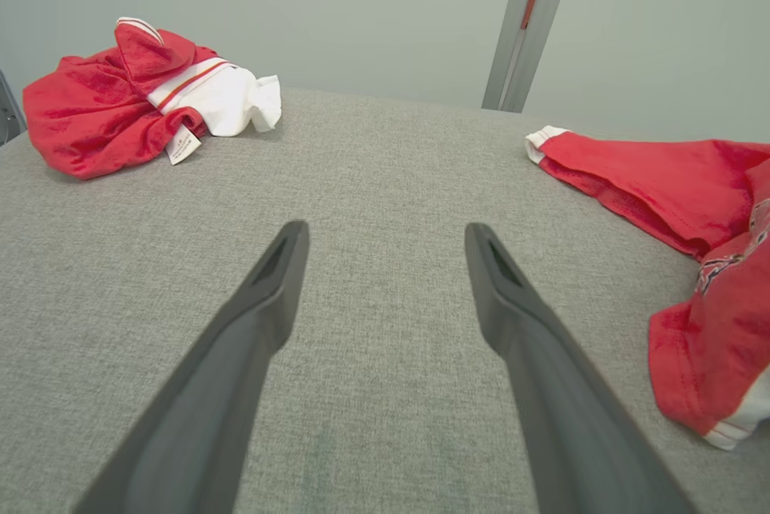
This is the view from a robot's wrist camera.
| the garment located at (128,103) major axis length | 0.176 metres |
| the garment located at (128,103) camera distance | 0.296 metres |
